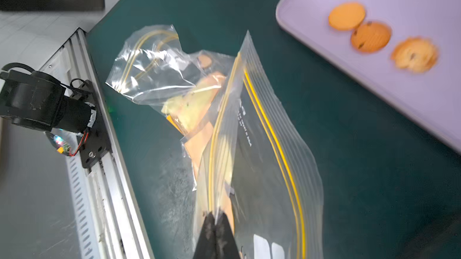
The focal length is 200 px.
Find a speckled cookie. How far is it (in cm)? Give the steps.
Location: (370, 37)
Edge pixels: (371, 21), (371, 52)
Size in pixels = 52 − 21 = 31 px
Physical size ≈ 4.3 cm
Distance = focal length × physical size ÷ size in pixels = 200 × 4.3 ÷ 31 = 27.7 cm
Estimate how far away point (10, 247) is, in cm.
42.5
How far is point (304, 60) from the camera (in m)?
0.293
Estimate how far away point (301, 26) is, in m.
0.309
